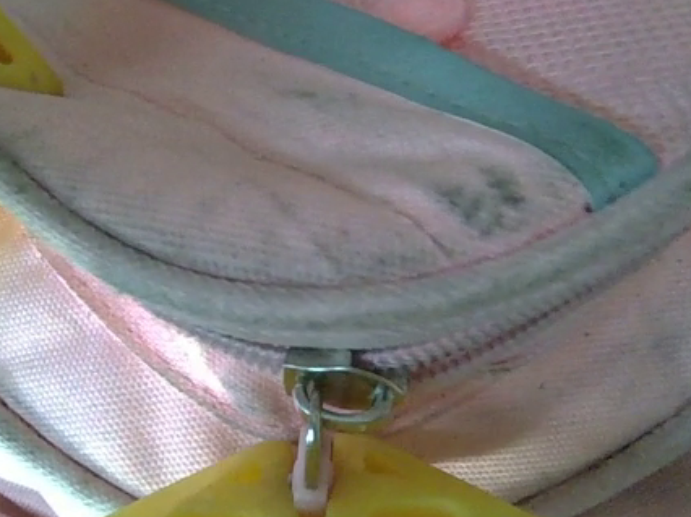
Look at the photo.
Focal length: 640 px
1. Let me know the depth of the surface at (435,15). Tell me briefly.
From the lens, the surface at (435,15) is about 3.6 inches away.
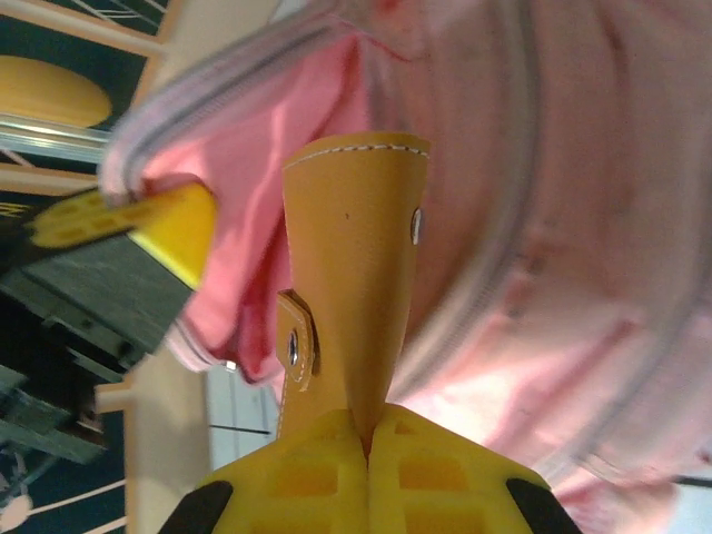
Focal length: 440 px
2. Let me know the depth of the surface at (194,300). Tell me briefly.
From the lens, the surface at (194,300) is about 7.7 inches away.
